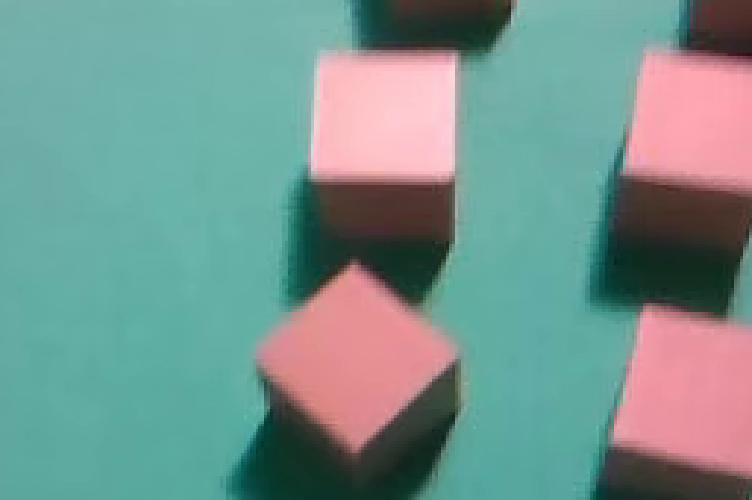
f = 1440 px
the pink-topped cube seen at x=380, y=169 grasp width = 3.0 cm.
camera range to the pink-topped cube seen at x=380, y=169 = 30.1 cm.
